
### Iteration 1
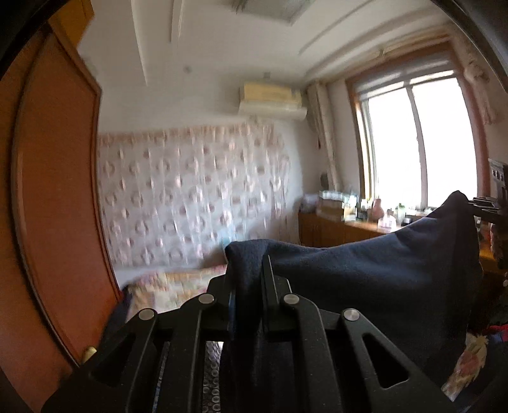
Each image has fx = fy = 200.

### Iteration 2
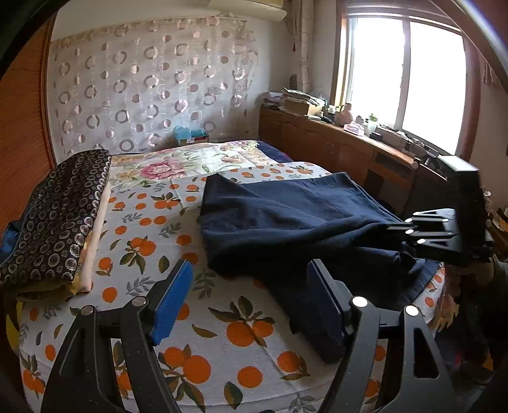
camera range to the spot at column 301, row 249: 0.20 metres
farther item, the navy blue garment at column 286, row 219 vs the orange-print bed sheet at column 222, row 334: The navy blue garment

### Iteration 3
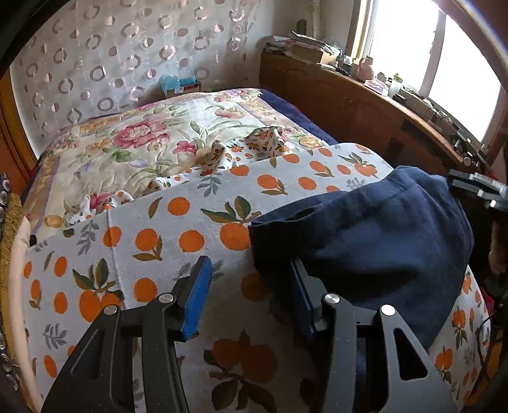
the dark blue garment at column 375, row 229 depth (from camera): 0.13 metres

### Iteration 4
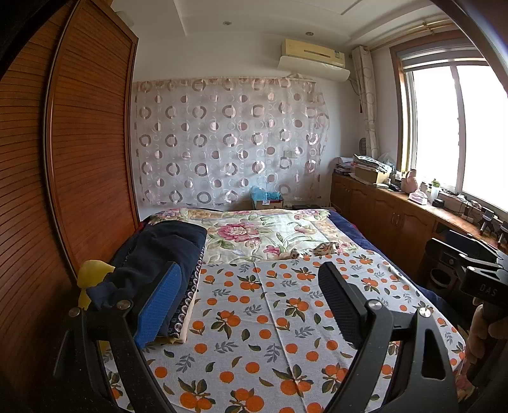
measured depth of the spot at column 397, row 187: 1.49 metres
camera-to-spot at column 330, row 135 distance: 2.07 metres
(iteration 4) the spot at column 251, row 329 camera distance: 0.29 metres
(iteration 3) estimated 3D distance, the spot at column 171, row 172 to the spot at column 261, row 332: 0.56 metres
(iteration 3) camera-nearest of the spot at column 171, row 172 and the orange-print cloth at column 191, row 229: The orange-print cloth at column 191, row 229
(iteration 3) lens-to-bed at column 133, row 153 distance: 0.62 metres
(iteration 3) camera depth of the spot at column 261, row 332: 0.11 metres
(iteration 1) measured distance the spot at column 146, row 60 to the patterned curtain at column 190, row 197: 1.59 metres
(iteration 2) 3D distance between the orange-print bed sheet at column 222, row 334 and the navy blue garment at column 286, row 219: 0.16 metres
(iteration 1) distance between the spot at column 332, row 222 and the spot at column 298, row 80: 1.87 metres
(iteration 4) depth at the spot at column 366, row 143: 1.91 metres
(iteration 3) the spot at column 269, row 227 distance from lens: 0.13 metres
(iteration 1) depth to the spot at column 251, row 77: 2.02 metres
